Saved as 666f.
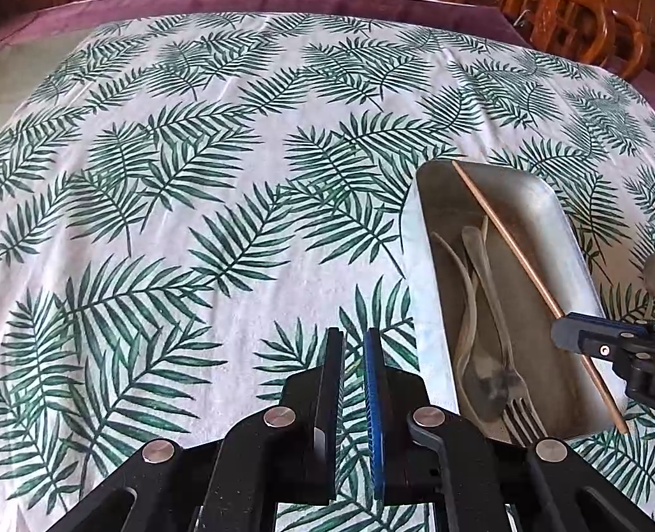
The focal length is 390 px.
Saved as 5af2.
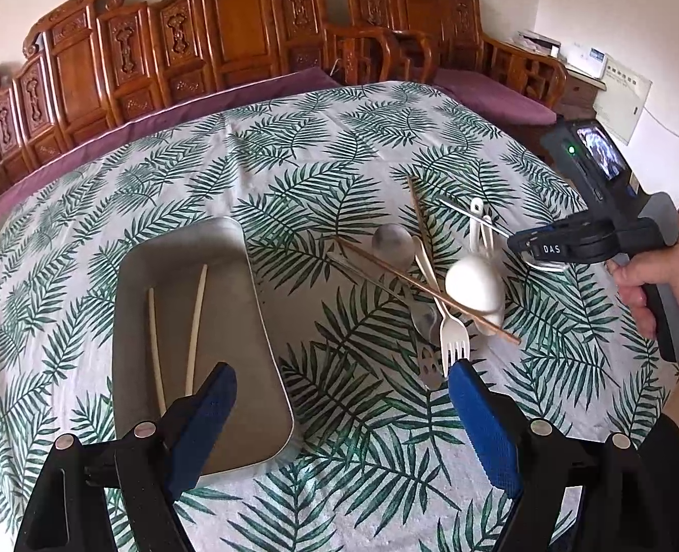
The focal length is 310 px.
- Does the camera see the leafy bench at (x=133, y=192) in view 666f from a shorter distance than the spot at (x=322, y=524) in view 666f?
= No
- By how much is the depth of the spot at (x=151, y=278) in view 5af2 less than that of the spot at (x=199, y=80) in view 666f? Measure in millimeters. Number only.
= 146
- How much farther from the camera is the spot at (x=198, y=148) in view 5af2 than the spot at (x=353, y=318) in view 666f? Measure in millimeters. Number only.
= 208
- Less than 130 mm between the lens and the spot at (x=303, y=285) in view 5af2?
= No
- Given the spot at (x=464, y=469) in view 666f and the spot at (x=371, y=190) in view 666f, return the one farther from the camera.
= spot at (x=371, y=190) in view 666f
